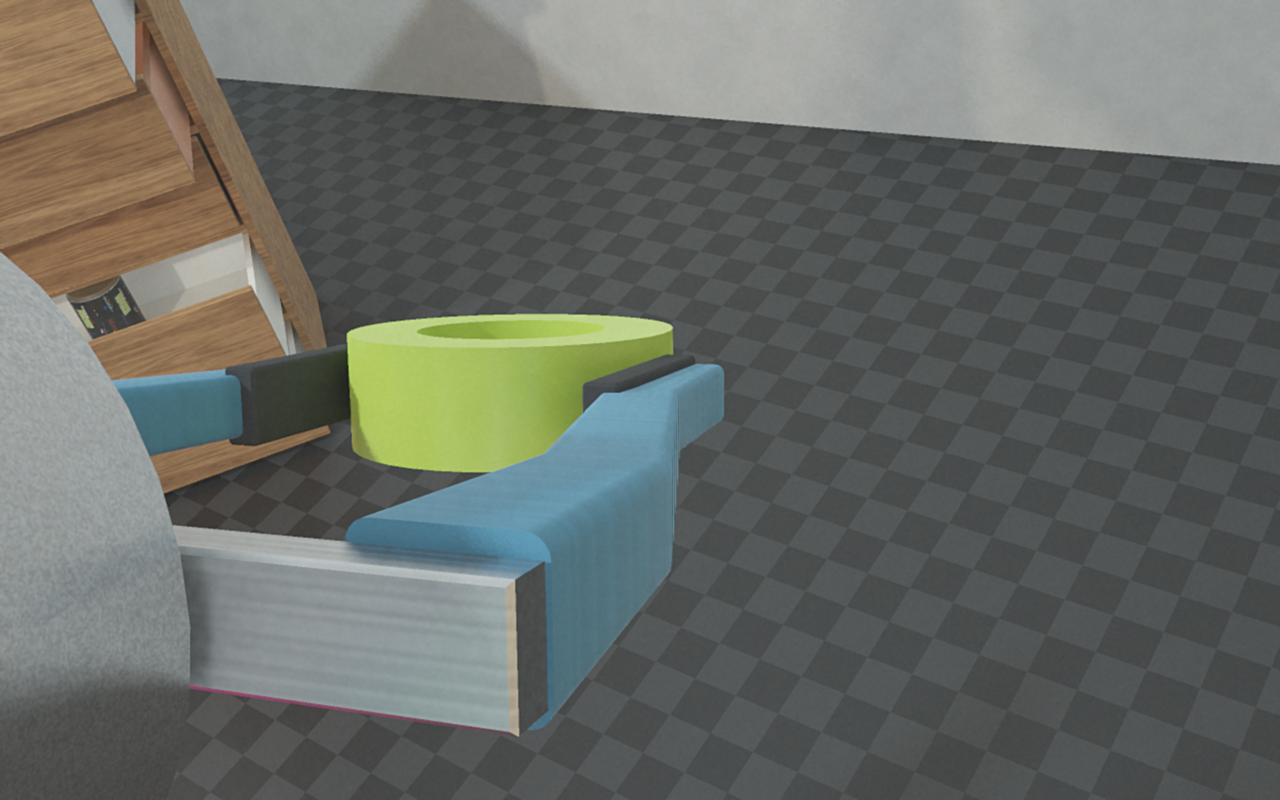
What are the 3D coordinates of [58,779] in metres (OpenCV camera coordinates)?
(-0.039, 0.026, 0.089)

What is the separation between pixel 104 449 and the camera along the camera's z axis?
0.313 feet

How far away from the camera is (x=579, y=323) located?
9.31 inches

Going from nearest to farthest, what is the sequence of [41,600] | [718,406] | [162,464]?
[41,600], [718,406], [162,464]

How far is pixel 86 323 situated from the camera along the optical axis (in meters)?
1.769

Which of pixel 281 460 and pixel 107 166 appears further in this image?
pixel 281 460

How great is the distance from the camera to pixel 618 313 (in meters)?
1.927

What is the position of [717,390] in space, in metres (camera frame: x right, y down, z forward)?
(0.012, -0.002, 0.209)

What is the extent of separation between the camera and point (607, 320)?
0.238 meters

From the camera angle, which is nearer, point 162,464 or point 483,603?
point 483,603

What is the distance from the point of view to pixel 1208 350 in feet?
5.326

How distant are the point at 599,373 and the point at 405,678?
11.1cm

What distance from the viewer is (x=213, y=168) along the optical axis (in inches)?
66.44

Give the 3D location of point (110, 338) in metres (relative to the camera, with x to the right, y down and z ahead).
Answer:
(-0.643, -0.075, 1.609)

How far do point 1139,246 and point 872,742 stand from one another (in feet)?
2.796

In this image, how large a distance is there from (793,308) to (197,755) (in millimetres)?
957

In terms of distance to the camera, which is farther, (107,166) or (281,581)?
(107,166)

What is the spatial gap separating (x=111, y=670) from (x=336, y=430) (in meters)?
1.813

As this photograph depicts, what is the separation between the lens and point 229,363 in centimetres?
167.8

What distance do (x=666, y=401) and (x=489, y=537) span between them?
0.078 meters

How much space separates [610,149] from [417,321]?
207.8 cm

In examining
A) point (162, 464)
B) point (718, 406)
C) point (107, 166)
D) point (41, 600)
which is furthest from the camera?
point (162, 464)

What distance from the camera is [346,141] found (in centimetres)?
250.1
